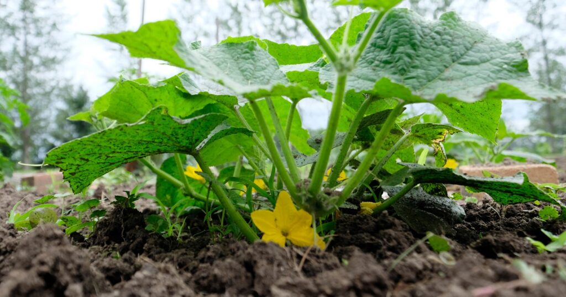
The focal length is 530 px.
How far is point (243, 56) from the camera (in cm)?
40.9
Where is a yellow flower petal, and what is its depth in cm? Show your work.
Pixel: (284, 211)
Endpoints: (284, 190), (284, 231)
Apparent span = 231 − 190 = 41 px
True span ≈ 2.9 cm
Depth = focal length × true span / apparent span = 530 × 2.9 / 41 = 37.5 cm
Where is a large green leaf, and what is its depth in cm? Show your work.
Pixel: (441, 63)
Endpoints: (325, 66), (560, 95)
Apparent span = √((560 − 325)² + (95 − 66)²) = 237 px
True span ≈ 17.1 cm
Depth = focal length × true span / apparent span = 530 × 17.1 / 237 = 38.2 cm
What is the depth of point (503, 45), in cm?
38.4
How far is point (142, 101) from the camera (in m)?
0.492
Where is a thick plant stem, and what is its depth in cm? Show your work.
Pixel: (329, 136)
Endpoints: (313, 194), (345, 75)
Apparent span = √((345 − 313)² + (194 − 75)²) = 123 px
True span ≈ 8.5 cm
Depth = focal length × true span / apparent span = 530 × 8.5 / 123 = 36.6 cm
